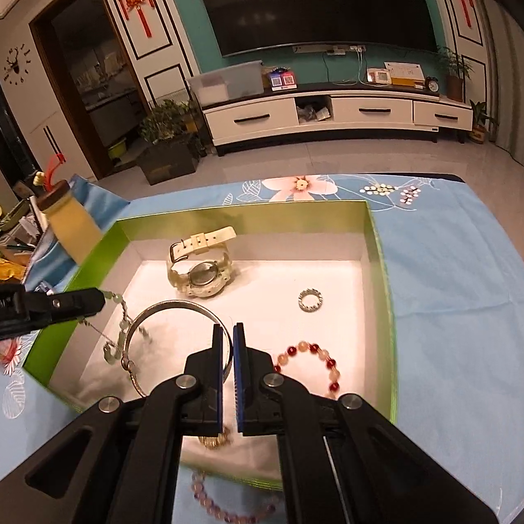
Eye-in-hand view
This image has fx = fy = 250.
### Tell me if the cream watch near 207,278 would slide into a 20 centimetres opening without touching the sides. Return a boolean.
True

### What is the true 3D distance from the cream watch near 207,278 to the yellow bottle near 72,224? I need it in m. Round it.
I get 0.24 metres.

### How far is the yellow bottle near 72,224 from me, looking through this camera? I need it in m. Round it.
0.33 metres from the camera.

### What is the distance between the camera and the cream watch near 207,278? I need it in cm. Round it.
The cream watch near 207,278 sits about 25 centimetres away.

